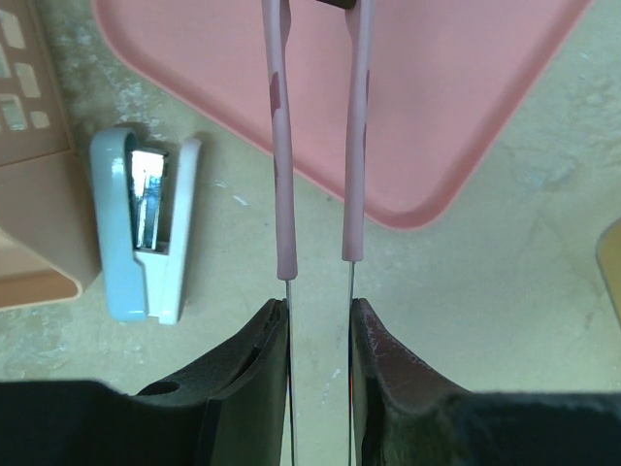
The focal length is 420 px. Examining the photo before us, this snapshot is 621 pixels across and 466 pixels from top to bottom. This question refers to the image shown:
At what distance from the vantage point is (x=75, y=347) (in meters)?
0.263

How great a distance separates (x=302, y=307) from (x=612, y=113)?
246 mm

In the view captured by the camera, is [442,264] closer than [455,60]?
No

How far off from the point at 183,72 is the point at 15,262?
140 mm

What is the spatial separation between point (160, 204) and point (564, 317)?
300 millimetres

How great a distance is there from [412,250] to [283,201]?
166 mm

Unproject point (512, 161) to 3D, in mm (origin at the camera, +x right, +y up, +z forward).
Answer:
(133, 47, 265)

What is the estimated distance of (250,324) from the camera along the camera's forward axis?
4.49 inches

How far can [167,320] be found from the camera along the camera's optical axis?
23.6 cm

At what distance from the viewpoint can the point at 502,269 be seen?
288 millimetres

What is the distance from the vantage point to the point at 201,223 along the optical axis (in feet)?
0.823

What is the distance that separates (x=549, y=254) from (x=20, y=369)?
14.01 inches

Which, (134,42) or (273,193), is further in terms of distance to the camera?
(273,193)

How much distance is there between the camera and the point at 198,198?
9.66 inches

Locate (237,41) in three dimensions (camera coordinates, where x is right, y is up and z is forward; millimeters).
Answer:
(-38, 100, 222)

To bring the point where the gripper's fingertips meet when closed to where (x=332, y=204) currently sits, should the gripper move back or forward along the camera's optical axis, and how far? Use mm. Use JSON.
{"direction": "forward", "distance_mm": 110}

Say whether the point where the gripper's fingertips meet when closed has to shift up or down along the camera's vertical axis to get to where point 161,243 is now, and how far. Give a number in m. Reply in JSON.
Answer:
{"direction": "up", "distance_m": 0.021}

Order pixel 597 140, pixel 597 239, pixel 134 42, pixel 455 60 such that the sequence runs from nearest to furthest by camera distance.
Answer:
1. pixel 134 42
2. pixel 455 60
3. pixel 597 140
4. pixel 597 239

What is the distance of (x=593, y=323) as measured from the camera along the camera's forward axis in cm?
31.5

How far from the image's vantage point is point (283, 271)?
131 mm

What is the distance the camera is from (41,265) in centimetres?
24.2

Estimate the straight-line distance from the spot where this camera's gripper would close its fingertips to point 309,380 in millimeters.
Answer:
164

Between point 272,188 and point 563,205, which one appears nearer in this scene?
point 272,188

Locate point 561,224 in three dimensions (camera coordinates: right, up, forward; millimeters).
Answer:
(180, 6, 284)

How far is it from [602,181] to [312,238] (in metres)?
0.209

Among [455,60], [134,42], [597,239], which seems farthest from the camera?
[597,239]

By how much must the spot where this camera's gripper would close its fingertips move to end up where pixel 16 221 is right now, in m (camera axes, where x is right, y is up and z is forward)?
(-0.114, 0.031, 0.017)
